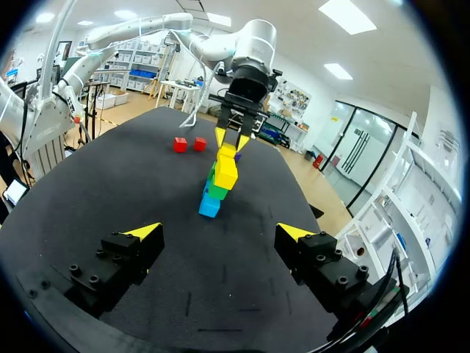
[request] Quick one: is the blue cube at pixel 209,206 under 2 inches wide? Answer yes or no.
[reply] Yes.
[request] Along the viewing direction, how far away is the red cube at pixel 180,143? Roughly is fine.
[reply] About 16 inches.
